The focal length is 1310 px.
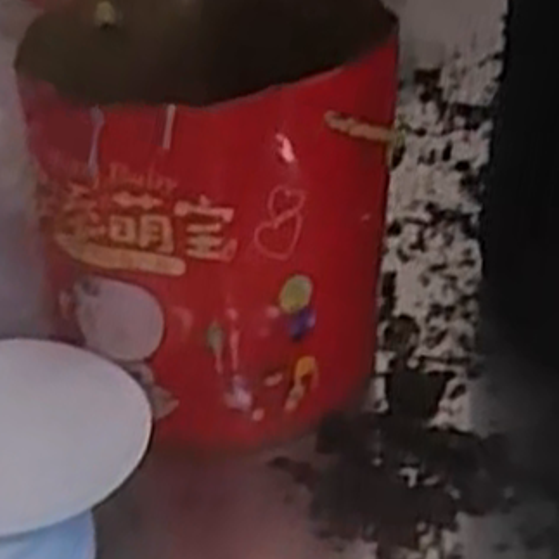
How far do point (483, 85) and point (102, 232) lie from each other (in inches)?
17.53

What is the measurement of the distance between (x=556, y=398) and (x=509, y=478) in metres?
0.063

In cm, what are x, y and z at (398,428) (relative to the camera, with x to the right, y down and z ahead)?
(5.6, 7.0, 62.9)

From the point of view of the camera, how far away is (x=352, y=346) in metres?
0.624

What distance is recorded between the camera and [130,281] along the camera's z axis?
56.8cm

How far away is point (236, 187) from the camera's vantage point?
539 millimetres

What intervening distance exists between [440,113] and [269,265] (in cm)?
33.5

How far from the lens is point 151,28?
2.113 feet

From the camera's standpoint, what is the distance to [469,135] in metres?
0.827

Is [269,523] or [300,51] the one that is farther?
[300,51]

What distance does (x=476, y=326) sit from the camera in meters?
0.694

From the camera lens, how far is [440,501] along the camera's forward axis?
23.43 inches

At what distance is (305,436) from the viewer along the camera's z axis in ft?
2.036

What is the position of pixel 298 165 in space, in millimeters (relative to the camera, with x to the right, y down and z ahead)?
(8, -48, 544)

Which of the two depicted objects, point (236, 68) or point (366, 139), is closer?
point (366, 139)

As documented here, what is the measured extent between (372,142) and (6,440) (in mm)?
204

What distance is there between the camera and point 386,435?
625 millimetres

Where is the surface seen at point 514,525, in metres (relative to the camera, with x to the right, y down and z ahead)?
(0.102, 0.106, 0.583)

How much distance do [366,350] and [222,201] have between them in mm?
136

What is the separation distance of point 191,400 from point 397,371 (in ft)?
0.391
